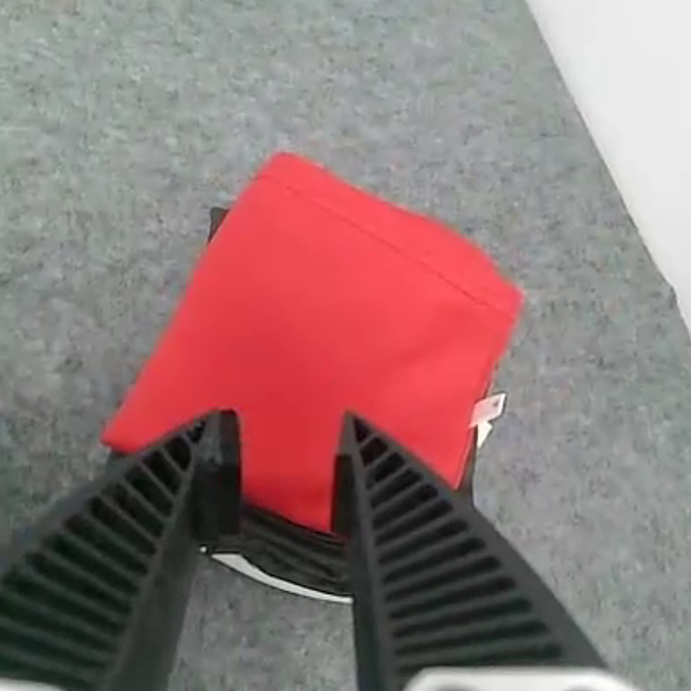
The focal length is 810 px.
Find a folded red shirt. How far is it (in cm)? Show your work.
Location: (315, 323)
Endpoints: (187, 293), (468, 426)
Size in the image = sqrt((468 - 187)**2 + (426 - 293)**2) = 311 px
True size ~ 13.4 cm
Depth = focal length * true size / size in the image = 810 * 13.4 / 311 = 34.9 cm
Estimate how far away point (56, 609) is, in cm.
8.9
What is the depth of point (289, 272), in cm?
36.1
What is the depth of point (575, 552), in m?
0.405
